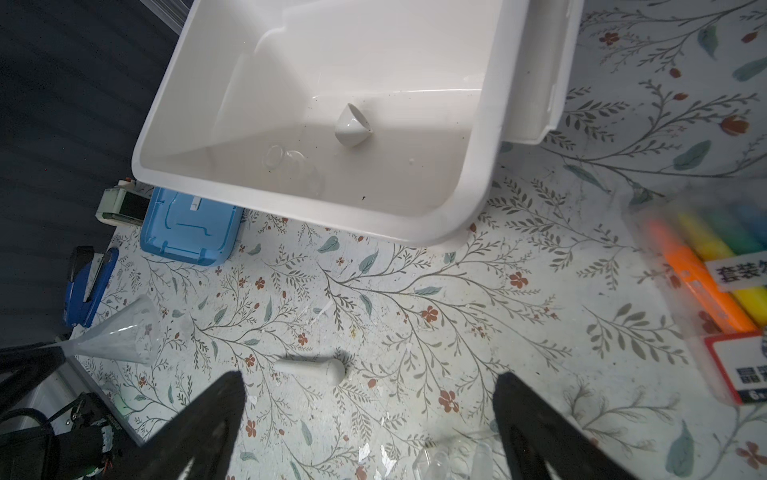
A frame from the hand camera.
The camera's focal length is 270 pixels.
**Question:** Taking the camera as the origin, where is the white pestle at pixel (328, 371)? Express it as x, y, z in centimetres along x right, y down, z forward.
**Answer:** (-4.3, 13.8, 28.8)

